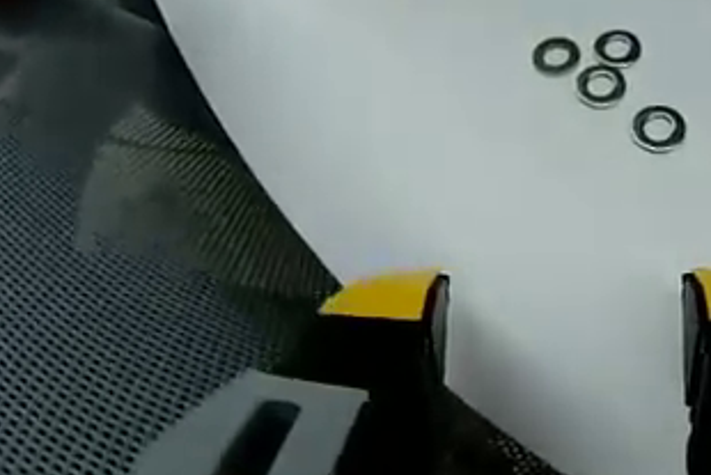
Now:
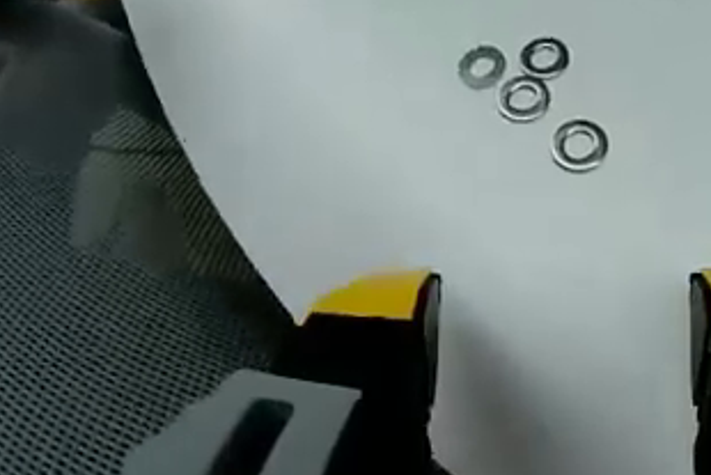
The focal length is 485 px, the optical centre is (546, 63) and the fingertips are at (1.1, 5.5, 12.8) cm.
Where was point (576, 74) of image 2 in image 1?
[649, 64]
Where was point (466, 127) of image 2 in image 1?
[537, 114]
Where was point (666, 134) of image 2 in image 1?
out of view
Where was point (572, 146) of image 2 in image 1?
[652, 129]
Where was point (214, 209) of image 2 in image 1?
[254, 198]
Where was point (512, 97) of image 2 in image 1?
[589, 84]
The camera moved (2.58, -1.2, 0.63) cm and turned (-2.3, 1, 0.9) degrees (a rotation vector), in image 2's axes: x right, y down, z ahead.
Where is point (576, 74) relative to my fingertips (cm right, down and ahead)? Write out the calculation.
Same point in image 1: (649, 64)
Lens distortion: small
With the camera's turn undone = (649, 64) rotated by (2.3, -1, -0.9) degrees = (640, 43)
Parallax in x = 640 − 576 = 64 px
Pixels from centre = 640 − 546 = 94 px
Depth = (focal length × move right − pixels from centre × move ahead) ÷ parallax = (485 × 2.58 − 94 × 0.63) ÷ 64 = (1251.3 − 59.22) ÷ 64 = 1192.08 ÷ 64 = 18.6 cm
Right of the camera = (x − centre x) × depth ÷ focal length = (576 − 546) × 18.6 ÷ 485 = 1.2 cm
Down from the camera = (y − centre y) × depth ÷ focal length = (74 − 63) × 18.6 ÷ 485 = 0.4 cm
Offset = (right, down, depth) − fingertips = (1.2, 0.4, 18.6) − (1.1, 5.5, 12.8) = (0.1, -5.1, 5.8) cm
Between the fingers? no
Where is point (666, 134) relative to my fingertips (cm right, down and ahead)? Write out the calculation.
Same point in image 1: out of view, so can't triangulate
Depth by eye ≈ 16.5 cm
Right of the camera = (x − centre x) × depth ÷ focal length = (666 − 546) × 16.5 ÷ 485 = 4.1 cm
Down from the camera = (y − centre y) × depth ÷ focal length = (134 − 63) × 16.5 ÷ 485 = 2.4 cm
Offset = (right, down, depth) − fingertips = (4.1, 2.4, 16.5) − (1.1, 5.5, 12.8) = (3.0, -3.1, 3.7) cm
Between the fingers? no
